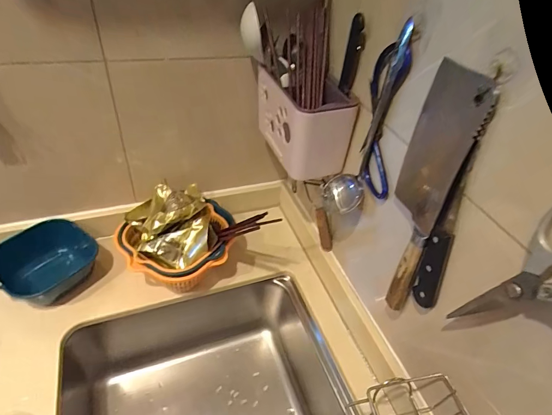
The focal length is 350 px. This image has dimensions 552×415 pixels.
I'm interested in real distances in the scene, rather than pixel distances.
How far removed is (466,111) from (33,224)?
738mm

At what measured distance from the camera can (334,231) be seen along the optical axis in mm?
657

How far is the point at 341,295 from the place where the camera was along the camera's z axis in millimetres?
657

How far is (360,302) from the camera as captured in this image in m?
0.618

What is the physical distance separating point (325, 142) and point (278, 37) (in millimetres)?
185

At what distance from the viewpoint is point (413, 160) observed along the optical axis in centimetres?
42.1

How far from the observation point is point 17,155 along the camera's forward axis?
586 millimetres

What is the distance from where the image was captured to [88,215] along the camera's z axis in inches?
27.44

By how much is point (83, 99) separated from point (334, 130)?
421 millimetres

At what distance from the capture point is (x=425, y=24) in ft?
1.252

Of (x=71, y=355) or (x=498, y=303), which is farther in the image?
(x=71, y=355)

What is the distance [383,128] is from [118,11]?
1.607 ft

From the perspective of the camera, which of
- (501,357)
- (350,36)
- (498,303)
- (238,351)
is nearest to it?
(498,303)

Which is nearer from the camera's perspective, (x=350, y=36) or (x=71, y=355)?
(x=350, y=36)

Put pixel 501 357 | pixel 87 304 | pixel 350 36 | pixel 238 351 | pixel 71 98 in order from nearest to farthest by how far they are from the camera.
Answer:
pixel 501 357 < pixel 350 36 < pixel 71 98 < pixel 87 304 < pixel 238 351

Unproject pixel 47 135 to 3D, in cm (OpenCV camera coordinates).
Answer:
(-39.4, -12.4, 60.4)

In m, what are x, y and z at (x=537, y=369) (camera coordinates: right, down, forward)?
(0.251, 0.155, 0.336)

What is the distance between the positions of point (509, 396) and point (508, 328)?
0.267 feet

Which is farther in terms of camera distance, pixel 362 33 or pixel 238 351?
pixel 238 351

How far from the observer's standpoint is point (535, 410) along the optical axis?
1.142 ft

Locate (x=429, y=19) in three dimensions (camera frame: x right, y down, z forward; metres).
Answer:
(0.165, -0.202, 0.379)

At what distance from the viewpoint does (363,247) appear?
582 millimetres

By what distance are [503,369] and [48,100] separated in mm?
722
